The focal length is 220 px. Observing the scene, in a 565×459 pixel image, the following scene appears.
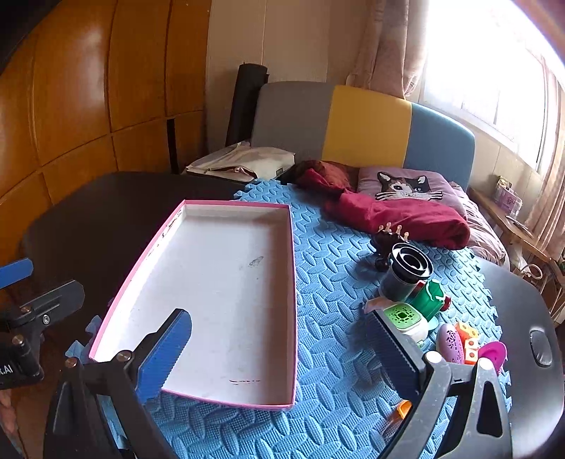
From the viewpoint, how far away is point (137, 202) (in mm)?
450

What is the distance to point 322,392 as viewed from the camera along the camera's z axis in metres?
0.16

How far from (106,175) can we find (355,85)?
1260mm

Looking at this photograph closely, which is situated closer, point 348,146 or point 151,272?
point 151,272

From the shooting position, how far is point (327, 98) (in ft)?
2.67

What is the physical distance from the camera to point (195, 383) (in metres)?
0.16

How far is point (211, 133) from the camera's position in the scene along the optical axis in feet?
4.43

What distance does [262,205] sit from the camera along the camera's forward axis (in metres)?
0.36

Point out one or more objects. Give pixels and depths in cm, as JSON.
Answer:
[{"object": "pink-rimmed tray", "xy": [290, 268], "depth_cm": 26.0}, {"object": "dark grey cup", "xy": [406, 272], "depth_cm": 20.6}]

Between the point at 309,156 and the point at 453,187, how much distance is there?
69.0 centimetres

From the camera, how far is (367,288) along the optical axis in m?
0.27

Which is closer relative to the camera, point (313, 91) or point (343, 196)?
point (343, 196)

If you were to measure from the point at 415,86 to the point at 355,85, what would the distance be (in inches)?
12.73

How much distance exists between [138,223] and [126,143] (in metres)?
0.77

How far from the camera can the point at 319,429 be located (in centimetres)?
13.3

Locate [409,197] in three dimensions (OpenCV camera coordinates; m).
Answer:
(0.446, -0.167, 0.622)

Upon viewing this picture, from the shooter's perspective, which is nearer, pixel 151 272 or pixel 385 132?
pixel 151 272

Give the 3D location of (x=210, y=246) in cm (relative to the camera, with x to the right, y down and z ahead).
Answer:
(-9.7, 0.0, 30.3)
